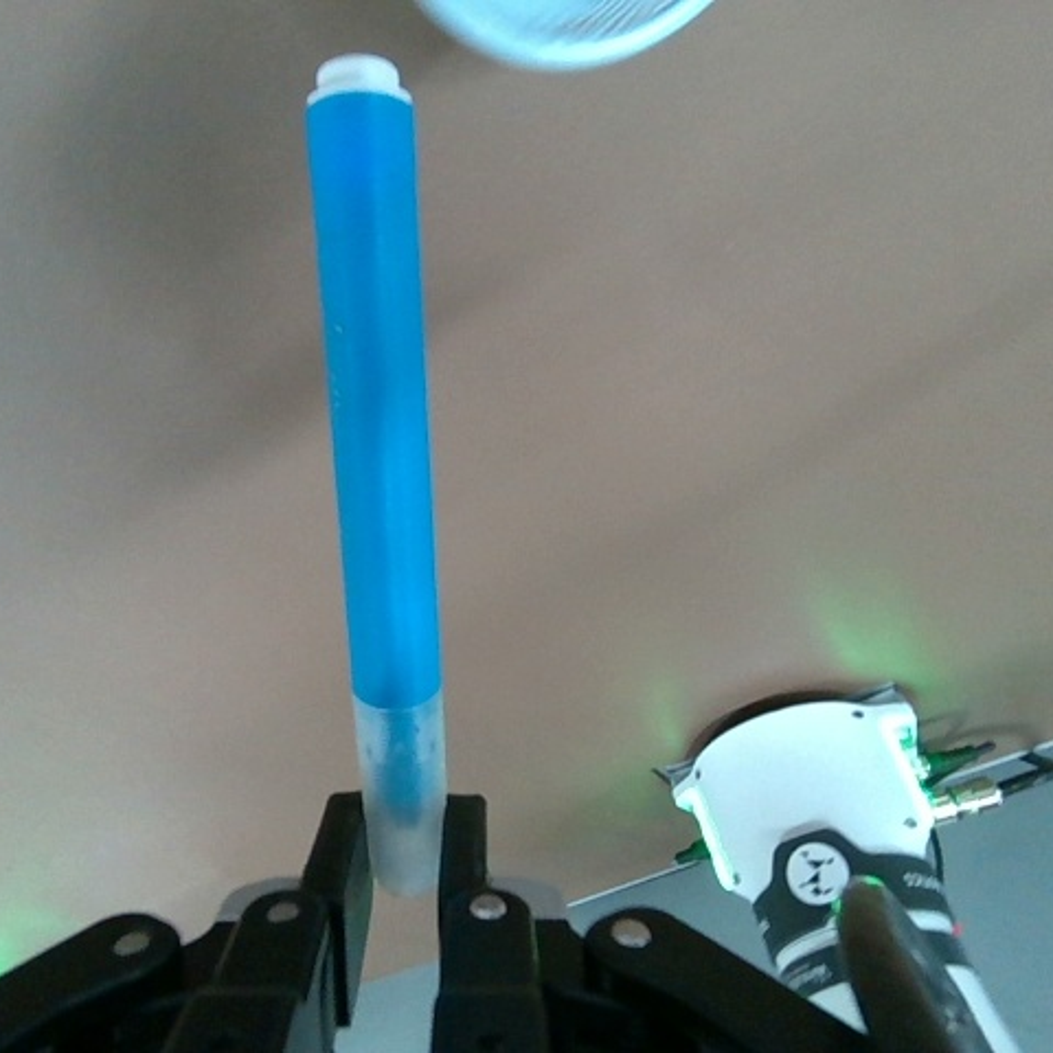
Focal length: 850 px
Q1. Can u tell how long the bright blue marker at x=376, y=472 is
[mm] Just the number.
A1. 134

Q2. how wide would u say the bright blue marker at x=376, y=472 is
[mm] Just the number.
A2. 14

